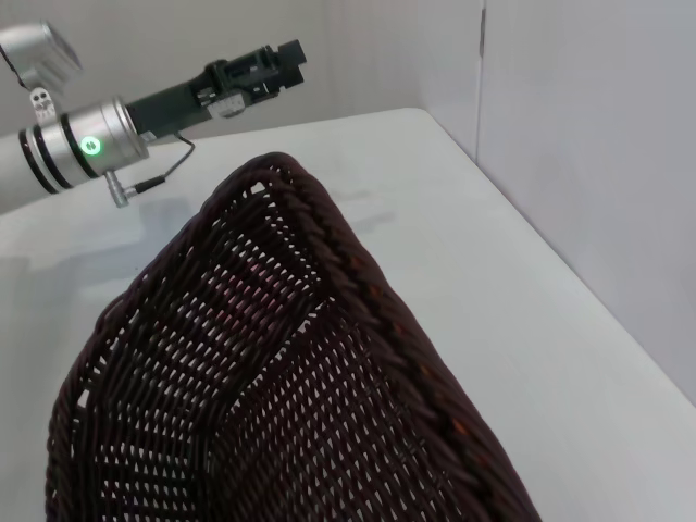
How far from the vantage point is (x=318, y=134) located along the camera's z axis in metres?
0.863

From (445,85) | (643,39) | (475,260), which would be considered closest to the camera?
(643,39)

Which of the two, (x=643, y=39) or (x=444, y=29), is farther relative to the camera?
(x=444, y=29)

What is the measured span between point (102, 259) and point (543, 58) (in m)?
0.447

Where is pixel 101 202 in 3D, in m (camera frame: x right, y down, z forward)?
(-0.285, -0.067, 0.746)

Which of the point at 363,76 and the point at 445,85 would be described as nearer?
the point at 445,85

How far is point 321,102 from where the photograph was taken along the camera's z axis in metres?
1.098

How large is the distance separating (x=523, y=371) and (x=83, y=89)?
0.792 meters

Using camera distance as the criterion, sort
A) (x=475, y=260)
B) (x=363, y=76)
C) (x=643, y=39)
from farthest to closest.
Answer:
(x=363, y=76), (x=475, y=260), (x=643, y=39)

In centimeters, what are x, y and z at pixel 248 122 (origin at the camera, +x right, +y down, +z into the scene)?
(-17.1, -22.5, 105.7)

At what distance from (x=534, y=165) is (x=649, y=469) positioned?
291 millimetres

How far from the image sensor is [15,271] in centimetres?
64.3

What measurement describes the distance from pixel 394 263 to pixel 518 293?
116 millimetres

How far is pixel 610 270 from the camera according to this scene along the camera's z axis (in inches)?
20.31

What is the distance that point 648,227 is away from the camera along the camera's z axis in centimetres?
45.7

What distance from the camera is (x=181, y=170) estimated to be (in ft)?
2.630

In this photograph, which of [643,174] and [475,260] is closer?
[643,174]

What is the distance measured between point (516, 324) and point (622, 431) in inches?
4.76

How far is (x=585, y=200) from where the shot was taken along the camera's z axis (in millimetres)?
530

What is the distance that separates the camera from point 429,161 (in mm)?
780

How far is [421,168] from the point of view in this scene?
0.767 m

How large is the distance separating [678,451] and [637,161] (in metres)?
0.193

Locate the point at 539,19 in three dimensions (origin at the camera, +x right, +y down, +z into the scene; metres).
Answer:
(0.152, -0.201, 0.548)
